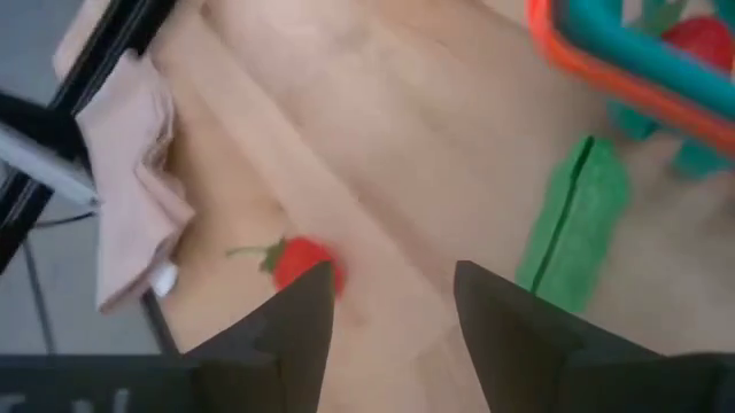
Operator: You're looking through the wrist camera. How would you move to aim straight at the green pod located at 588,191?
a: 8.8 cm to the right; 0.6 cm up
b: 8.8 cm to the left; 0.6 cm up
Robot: a
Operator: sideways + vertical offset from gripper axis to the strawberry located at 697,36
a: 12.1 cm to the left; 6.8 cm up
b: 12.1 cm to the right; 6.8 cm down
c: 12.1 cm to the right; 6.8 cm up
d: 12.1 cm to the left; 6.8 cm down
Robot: c
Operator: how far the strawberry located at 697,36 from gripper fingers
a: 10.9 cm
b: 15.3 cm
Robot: b
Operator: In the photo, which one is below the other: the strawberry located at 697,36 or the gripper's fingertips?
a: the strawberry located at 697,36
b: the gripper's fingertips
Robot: b
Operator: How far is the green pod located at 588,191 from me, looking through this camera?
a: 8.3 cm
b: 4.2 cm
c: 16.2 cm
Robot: c
